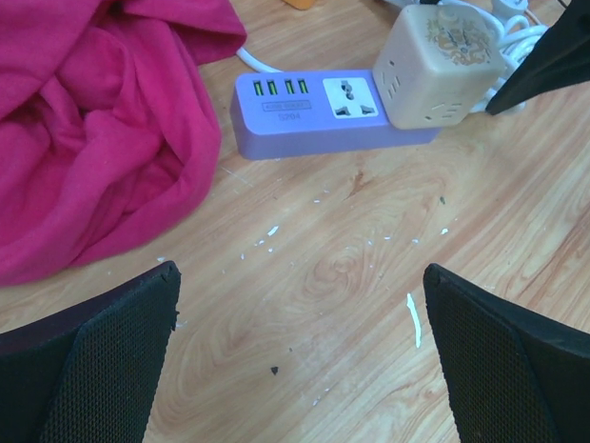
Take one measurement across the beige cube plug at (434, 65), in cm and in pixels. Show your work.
Actual size: about 8.3 cm
Endpoints: (373, 70), (504, 60)
Size in the image = sqrt((504 - 373)^2 + (70 - 60)^2) = 131 px
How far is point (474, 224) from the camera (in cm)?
30.5
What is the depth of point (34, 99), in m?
0.227
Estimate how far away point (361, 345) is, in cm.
24.8
